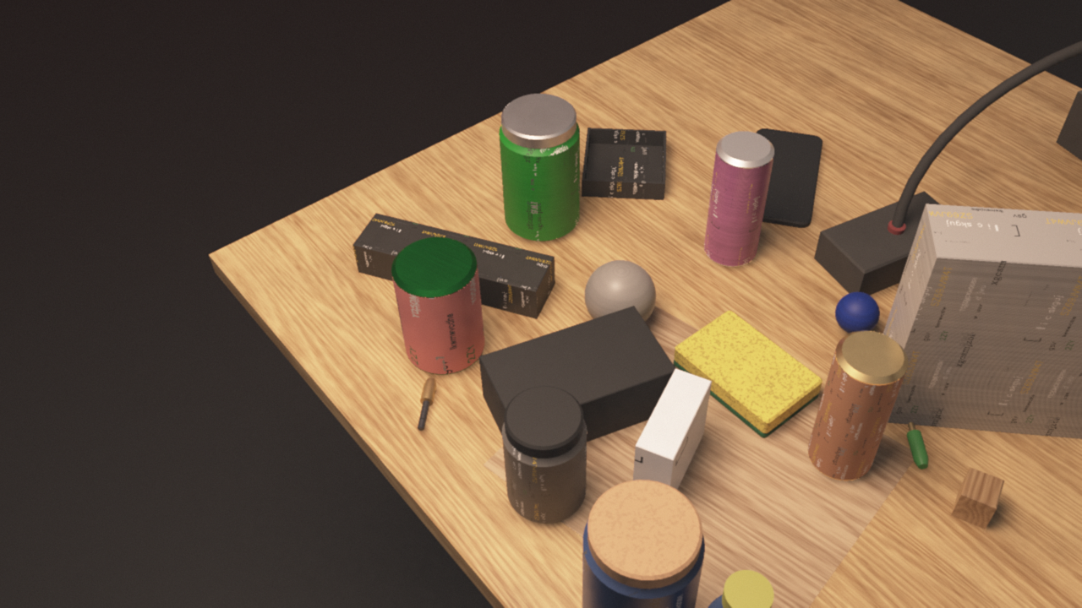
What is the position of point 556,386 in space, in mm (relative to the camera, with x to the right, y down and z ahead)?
(13, 68, 843)

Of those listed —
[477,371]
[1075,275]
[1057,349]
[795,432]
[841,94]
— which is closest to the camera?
[1075,275]

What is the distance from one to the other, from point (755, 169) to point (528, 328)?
0.256 meters

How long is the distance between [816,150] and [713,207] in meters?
0.220

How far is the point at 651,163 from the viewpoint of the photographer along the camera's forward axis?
3.695 ft

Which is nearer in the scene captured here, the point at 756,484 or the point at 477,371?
the point at 756,484

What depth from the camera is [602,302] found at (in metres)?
0.918

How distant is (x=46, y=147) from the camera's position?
256.0 cm

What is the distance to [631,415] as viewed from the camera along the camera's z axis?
87.0 cm

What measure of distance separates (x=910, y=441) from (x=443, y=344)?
1.336 feet

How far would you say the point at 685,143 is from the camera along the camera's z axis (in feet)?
3.788

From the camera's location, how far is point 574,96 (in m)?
1.222

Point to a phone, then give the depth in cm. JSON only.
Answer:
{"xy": [792, 177], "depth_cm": 109.5}

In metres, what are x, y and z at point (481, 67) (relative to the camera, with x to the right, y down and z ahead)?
(-0.162, -0.642, 2.756)

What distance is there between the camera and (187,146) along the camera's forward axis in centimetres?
254.8

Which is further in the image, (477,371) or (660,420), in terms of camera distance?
(477,371)

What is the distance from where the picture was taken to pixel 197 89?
271.8cm

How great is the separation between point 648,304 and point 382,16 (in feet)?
7.429
